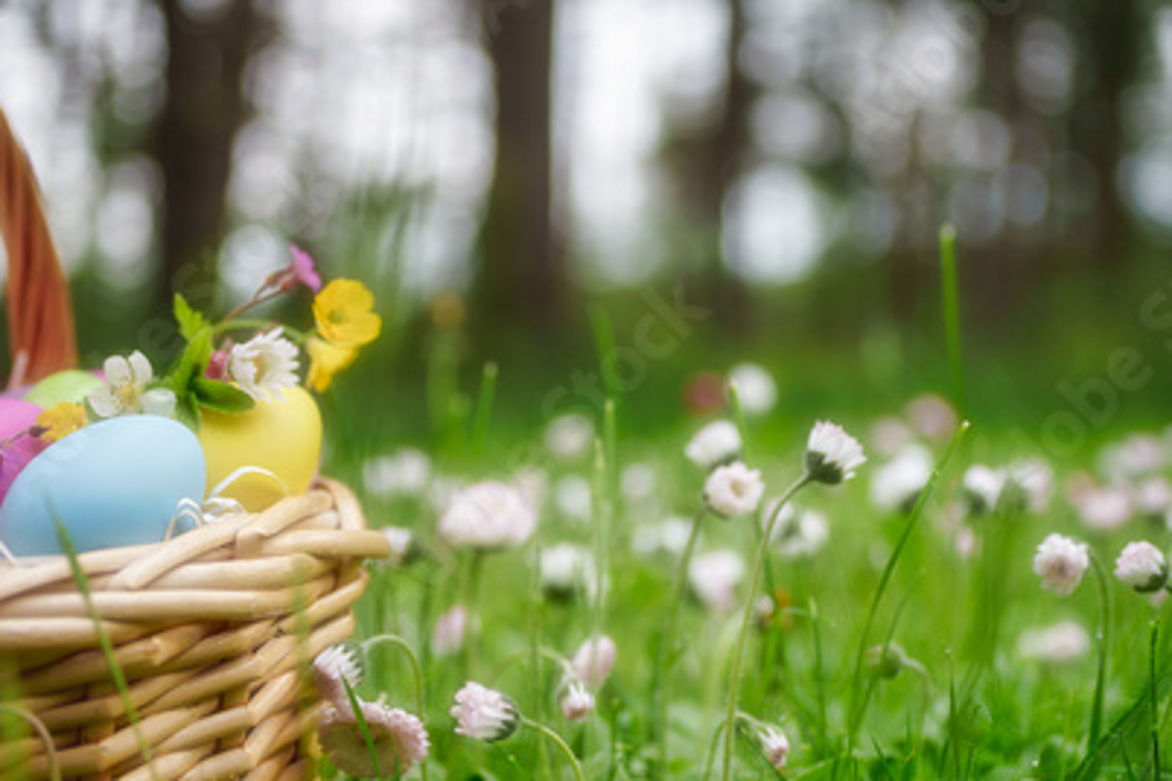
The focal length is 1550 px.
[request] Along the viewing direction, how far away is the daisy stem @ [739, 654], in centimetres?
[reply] I'd say 38.7cm.
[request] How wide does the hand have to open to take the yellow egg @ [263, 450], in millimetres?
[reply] Just about 37mm.
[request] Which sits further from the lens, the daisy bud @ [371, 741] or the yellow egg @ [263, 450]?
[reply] It's the yellow egg.
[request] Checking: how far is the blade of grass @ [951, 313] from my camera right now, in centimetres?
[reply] Estimated at 46.0cm.
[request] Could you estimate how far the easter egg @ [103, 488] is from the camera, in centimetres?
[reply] The depth is 40.2cm.
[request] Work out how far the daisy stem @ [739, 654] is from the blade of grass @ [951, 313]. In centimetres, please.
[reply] It's about 13.7cm.
